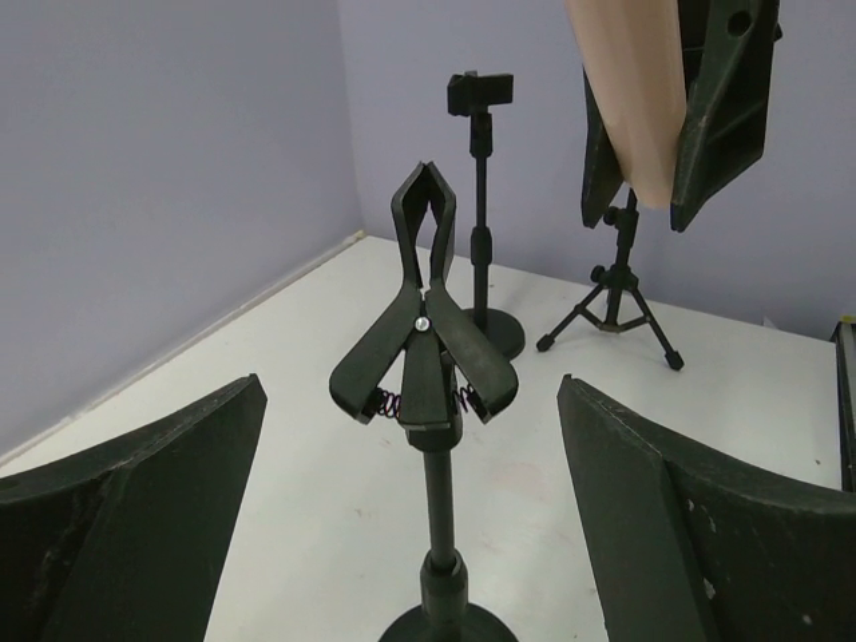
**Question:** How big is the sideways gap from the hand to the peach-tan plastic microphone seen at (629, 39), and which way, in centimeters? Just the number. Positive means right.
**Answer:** +7.1

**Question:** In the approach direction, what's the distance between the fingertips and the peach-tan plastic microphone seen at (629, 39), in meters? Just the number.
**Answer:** 0.098

